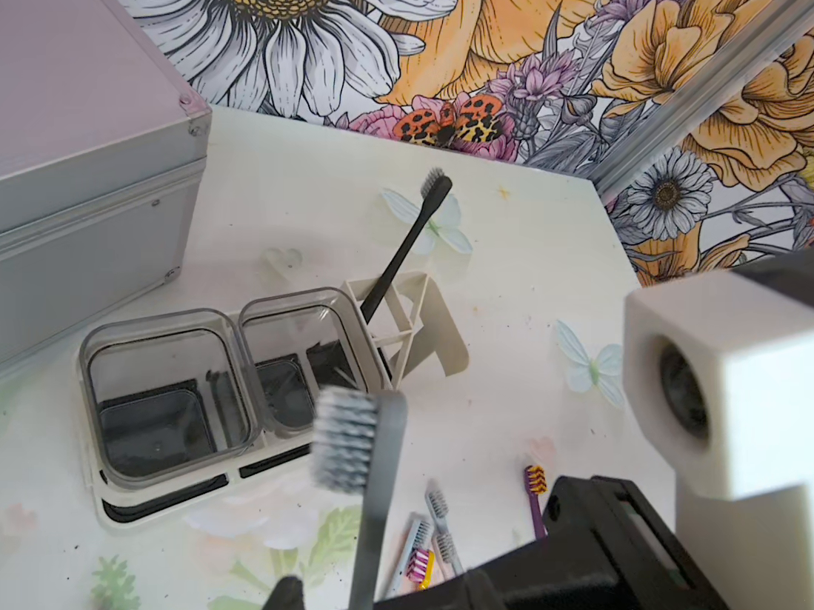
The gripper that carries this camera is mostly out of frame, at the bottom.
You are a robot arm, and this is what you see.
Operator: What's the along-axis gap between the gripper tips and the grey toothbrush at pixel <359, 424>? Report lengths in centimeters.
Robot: ~1.6 centimeters
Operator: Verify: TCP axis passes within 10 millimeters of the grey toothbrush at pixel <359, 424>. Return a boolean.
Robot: false
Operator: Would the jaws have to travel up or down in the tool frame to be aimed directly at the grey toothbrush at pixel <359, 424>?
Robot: up
